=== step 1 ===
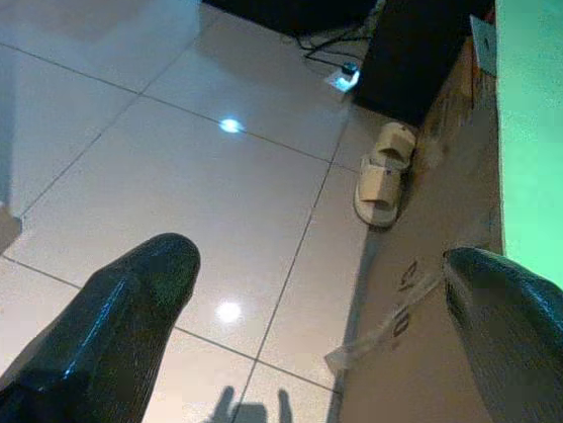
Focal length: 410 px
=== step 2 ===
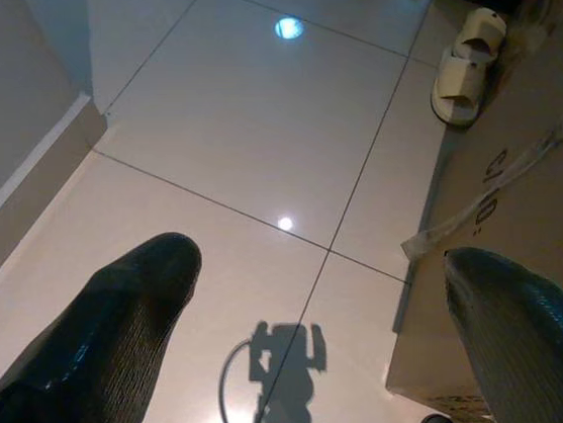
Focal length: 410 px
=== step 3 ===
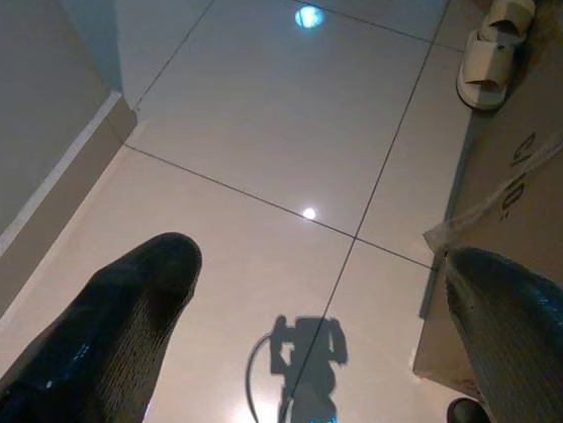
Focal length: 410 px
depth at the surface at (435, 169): 859 mm.
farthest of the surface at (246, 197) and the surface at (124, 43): The surface at (124, 43).
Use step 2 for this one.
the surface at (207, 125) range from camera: 895 mm.
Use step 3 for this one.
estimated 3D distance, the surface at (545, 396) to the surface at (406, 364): 719 mm.
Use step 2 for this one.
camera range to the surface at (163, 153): 864 mm.
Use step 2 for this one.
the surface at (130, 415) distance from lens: 70 mm.
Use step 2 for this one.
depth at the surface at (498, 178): 524 mm.
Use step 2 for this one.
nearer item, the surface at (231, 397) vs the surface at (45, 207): The surface at (231, 397).
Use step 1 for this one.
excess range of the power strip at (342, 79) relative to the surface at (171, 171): 270 mm.
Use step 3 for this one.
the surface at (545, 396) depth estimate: 64 mm.
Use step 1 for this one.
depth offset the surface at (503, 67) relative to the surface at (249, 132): -706 mm.
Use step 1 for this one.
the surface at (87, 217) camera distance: 860 mm.
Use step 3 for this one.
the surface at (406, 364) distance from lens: 718 mm.
